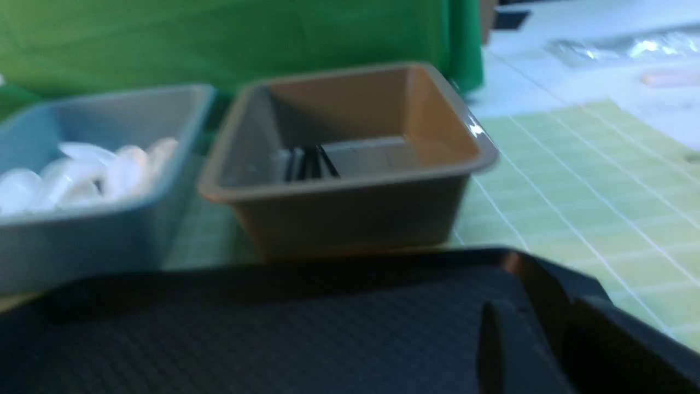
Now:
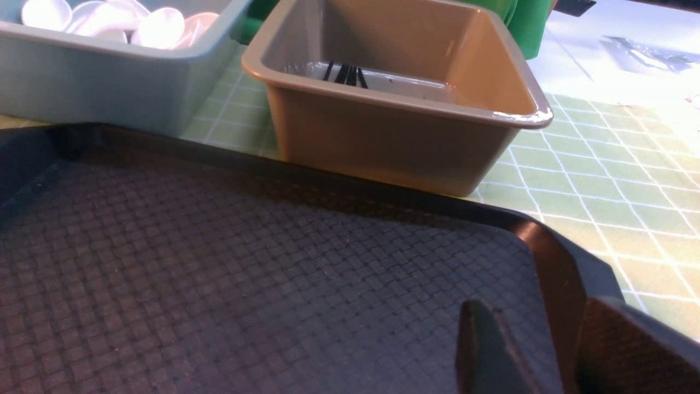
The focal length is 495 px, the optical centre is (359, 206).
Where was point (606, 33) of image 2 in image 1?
[550, 38]
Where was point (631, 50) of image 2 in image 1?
[575, 49]
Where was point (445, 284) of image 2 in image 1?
[444, 341]
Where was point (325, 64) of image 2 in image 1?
[286, 152]
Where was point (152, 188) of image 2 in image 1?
[144, 328]
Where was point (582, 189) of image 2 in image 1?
[558, 201]
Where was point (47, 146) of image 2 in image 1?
[38, 317]
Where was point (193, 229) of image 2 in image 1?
[189, 358]
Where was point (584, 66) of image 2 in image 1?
[534, 77]
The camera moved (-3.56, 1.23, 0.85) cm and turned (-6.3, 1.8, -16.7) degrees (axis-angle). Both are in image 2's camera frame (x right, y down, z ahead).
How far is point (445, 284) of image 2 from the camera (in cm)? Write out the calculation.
Match in image 1: (444, 341)
Lens distortion: small
With the camera's turn undone = (444, 341) rotated by (6.3, -1.8, 16.7) degrees = (393, 300)
Shift in x = 393 − 445 = -52 px
Pixels from centre = 393 − 359 = 34 px
Depth = (focal length × move right − pixels from centre × move ahead) ÷ shift = (495 × (-3.56) − 34 × 0.85) ÷ (-52) = (-1762.2 − 28.9) ÷ (-52) = -1791.1 ÷ (-52) = 34.4 cm
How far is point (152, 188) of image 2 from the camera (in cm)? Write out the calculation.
Match in image 1: (144, 328)
Lens distortion: small
With the camera's turn undone = (144, 328) rotated by (6.3, -1.8, 16.7) degrees = (110, 205)
Shift in x = 110 − 152 = -42 px
Pixels from centre = 110 − 359 = -249 px
Depth = (focal length × move right − pixels from centre × move ahead) ÷ shift = (495 × (-3.56) − (-249) × 0.85) ÷ (-42) = (-1762.2 − (-211.65)) ÷ (-42) = -1550.55 ÷ (-42) = 36.9 cm
